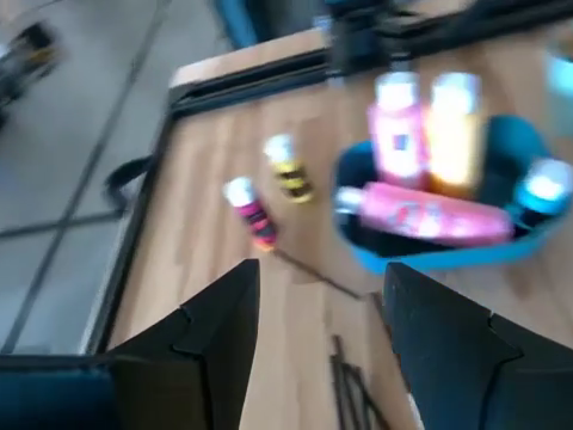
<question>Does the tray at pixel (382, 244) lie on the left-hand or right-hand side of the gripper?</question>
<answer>Right.</answer>
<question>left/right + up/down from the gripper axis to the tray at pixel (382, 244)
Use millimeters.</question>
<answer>Right by 88 mm and down by 111 mm.</answer>
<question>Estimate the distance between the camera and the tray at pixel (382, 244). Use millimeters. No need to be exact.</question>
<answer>412 mm.</answer>
